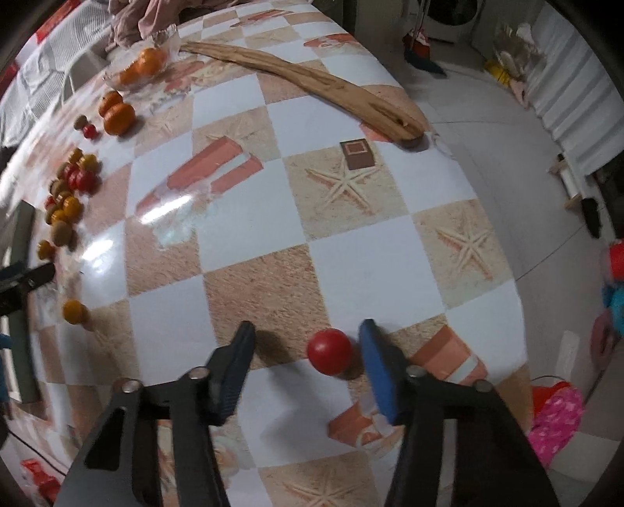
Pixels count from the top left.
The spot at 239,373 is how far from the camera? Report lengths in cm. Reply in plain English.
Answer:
Approximately 8.8 cm.
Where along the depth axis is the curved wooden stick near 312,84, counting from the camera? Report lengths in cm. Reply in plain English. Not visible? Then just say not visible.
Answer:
I'd estimate 15.1 cm.
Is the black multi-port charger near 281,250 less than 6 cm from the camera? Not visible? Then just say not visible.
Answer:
not visible
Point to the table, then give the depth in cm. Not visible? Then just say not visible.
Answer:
390,242, 13.1 cm
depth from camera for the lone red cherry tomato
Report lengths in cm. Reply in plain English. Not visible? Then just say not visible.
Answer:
The depth is 10.5 cm.
